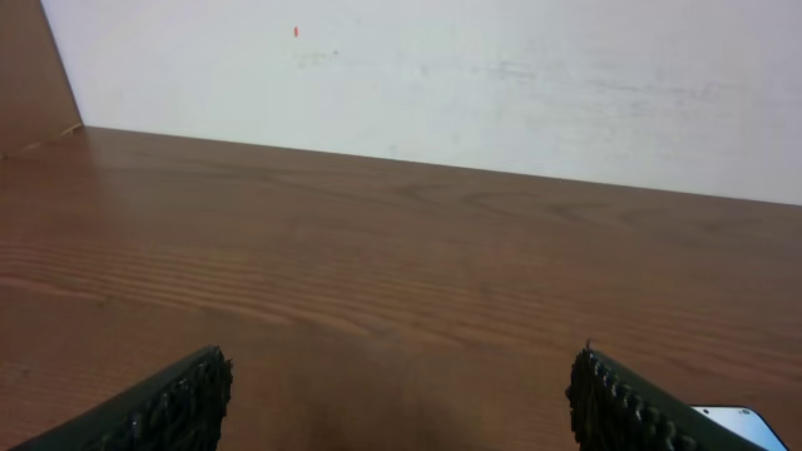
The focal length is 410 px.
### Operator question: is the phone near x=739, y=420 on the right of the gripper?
Yes.

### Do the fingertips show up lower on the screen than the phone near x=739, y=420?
No.

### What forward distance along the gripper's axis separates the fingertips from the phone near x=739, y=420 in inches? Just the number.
4.7

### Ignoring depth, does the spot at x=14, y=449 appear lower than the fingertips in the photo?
Yes.

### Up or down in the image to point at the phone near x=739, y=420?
down

